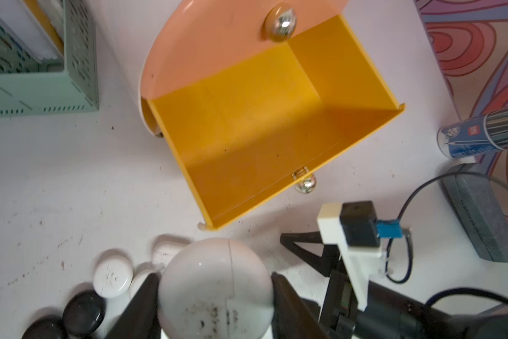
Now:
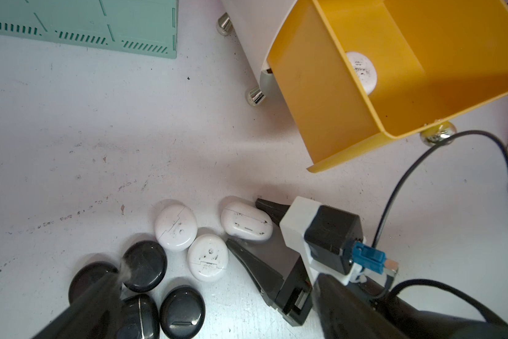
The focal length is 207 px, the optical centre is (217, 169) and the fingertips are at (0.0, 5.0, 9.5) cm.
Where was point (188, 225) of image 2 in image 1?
[121, 272]
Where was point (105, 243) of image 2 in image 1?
[51, 298]
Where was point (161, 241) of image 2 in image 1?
[98, 290]
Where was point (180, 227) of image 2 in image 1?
[114, 276]
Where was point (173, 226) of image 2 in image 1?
[108, 275]
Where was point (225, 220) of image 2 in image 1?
[154, 261]
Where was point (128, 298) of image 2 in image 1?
out of view
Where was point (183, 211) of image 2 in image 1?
[116, 259]
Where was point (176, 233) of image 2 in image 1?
[111, 281]
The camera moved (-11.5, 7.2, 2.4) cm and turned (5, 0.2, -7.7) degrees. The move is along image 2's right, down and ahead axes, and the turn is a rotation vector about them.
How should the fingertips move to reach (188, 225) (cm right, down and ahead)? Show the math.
Same point in image 1: (121, 272)
Lens distortion: small
With the camera's turn undone = (121, 272) rotated by (-5, -0.2, 7.7) degrees = (101, 281)
Disparity in x = 101 - 188 = -87 px
Pixels from centre = 101 - 217 = -116 px
Depth = (focal length · move right - pixels from centre · move ahead) / disparity = (207 · (-11.5) - (-116) · 2.4) / (-87) = (-2380.5 - (-278.4)) / (-87) = -2102.1 / (-87) = 24.2 cm
Right of the camera ≈ -3.3 cm
Down from the camera ≈ 6.1 cm
Offset = (right, down, depth) - fingertips = (-3.3, 6.1, 24.2) - (0.0, 5.0, 9.5) = (-3.3, 1.1, 14.7) cm
Between the fingers? no
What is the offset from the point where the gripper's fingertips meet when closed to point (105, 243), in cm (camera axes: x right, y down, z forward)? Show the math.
Same point in image 1: (51, 298)
Lens distortion: small
With the camera's turn undone = (51, 298) rotated by (-5, -0.2, 7.7) degrees = (22, 299)
Disparity in x = 22 - 105 = -83 px
Pixels from centre = 22 - 217 = -195 px
Depth = (focal length · move right - pixels from centre · move ahead) / disparity = (207 · (-11.5) - (-195) · 2.4) / (-83) = (-2380.5 - (-468)) / (-83) = -1912.5 / (-83) = 23.0 cm
Right of the camera ≈ -12.5 cm
Down from the camera ≈ 7.8 cm
Offset = (right, down, depth) - fingertips = (-12.5, 7.8, 23.0) - (0.0, 5.0, 9.5) = (-12.5, 2.8, 13.5) cm
Between the fingers? no
